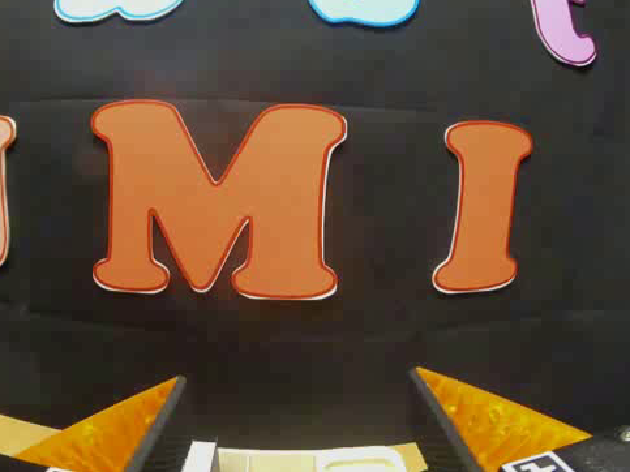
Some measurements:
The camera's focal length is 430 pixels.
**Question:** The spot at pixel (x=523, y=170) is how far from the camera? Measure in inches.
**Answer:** 23.7 inches

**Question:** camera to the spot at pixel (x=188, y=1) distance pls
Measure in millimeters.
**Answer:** 526 millimeters

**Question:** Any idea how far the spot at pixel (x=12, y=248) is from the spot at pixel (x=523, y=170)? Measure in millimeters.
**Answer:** 833 millimeters

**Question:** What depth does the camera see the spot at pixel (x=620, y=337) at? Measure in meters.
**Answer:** 0.666 meters

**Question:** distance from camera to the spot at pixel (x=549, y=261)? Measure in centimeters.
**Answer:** 63.6 centimeters

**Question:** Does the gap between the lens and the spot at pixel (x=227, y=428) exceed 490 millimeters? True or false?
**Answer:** true

